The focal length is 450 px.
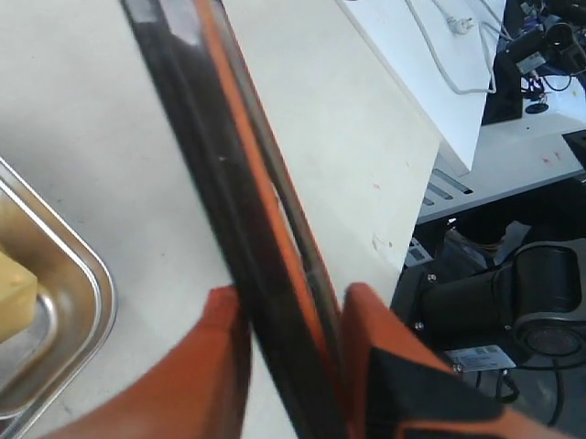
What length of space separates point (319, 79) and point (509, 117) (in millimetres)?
1035

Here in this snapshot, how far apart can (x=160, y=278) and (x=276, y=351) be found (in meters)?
0.26

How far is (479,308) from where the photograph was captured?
1.444ft

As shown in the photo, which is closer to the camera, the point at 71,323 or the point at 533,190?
the point at 71,323

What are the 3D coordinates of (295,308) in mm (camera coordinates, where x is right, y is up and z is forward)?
(1, -23, 95)

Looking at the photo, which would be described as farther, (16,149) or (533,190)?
(533,190)

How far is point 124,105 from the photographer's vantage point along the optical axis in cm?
37.8

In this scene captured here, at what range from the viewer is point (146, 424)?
0.06 metres

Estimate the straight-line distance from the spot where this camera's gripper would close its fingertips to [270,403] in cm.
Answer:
27.7

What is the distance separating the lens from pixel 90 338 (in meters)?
0.24

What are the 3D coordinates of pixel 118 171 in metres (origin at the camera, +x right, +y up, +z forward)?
(-0.134, 0.022, 0.351)

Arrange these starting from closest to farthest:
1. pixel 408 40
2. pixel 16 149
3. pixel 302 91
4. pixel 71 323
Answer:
pixel 71 323 → pixel 16 149 → pixel 302 91 → pixel 408 40

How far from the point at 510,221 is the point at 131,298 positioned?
6.034ft

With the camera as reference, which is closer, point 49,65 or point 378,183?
point 49,65

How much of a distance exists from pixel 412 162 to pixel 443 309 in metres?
0.28

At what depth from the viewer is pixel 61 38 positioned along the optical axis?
1.189 feet

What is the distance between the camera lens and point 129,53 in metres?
0.40

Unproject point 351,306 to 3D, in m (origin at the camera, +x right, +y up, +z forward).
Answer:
(0.014, -0.025, 0.103)

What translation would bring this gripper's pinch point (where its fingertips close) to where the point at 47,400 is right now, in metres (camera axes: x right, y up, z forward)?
(-0.115, -0.062, 0.092)

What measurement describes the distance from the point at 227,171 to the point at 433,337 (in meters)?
0.45

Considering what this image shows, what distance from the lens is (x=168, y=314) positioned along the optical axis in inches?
13.13

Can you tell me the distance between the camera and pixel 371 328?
9.1 centimetres

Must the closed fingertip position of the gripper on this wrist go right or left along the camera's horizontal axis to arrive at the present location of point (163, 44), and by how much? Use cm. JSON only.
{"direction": "left", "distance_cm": 2.5}

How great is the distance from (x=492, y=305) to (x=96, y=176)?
1.202ft

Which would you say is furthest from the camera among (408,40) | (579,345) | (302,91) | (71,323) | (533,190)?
(533,190)

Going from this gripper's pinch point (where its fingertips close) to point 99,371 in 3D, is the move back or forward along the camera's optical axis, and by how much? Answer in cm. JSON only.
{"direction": "forward", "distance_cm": 16.8}

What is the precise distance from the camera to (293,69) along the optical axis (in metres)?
0.57
